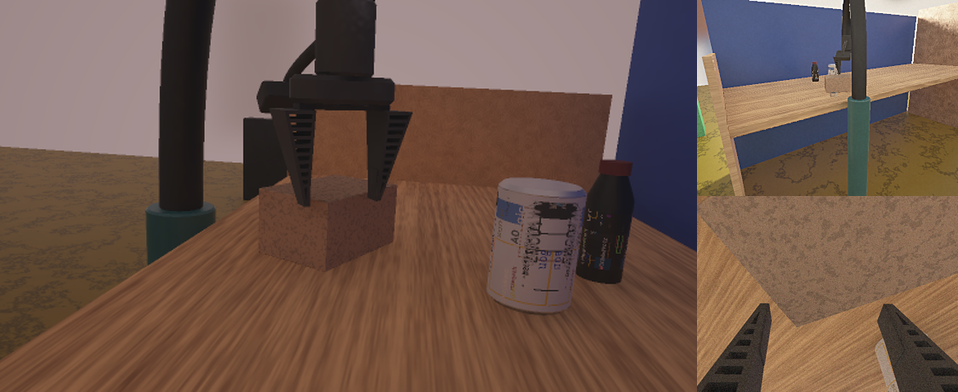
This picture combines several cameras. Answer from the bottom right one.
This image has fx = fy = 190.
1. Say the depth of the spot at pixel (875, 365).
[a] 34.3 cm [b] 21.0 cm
a
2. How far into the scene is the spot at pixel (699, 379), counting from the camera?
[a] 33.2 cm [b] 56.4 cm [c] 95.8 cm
a
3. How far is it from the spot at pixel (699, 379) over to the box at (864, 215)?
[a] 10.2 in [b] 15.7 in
b
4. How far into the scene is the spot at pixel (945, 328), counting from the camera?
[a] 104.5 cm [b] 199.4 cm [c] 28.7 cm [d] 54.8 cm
c
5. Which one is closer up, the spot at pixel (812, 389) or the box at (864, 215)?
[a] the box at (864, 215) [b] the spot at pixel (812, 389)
a
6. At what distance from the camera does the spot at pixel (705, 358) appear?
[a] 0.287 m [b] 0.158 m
a
